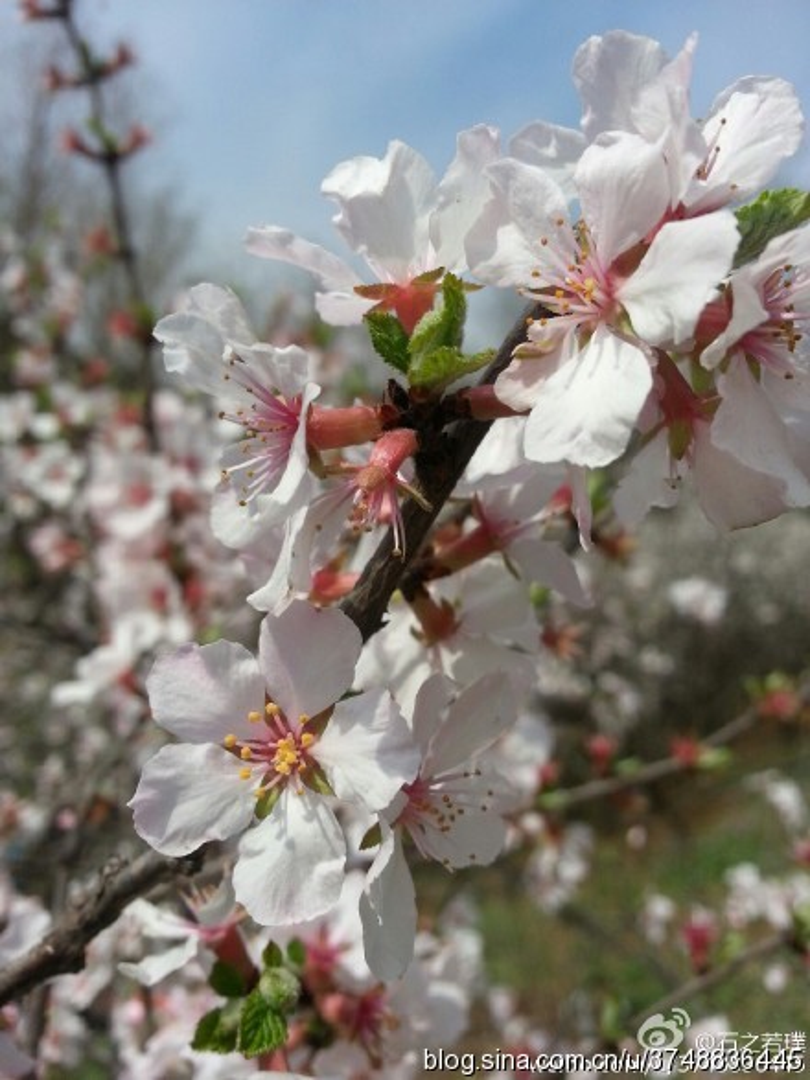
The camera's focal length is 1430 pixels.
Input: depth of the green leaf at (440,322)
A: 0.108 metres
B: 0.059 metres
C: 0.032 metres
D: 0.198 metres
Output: A
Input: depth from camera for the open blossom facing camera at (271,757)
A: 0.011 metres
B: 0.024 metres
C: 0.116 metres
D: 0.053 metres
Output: C
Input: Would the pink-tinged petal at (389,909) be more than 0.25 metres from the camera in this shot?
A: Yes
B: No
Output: B
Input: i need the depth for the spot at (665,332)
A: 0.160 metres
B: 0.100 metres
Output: B
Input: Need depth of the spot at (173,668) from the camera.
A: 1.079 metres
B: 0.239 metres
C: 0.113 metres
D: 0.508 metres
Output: C
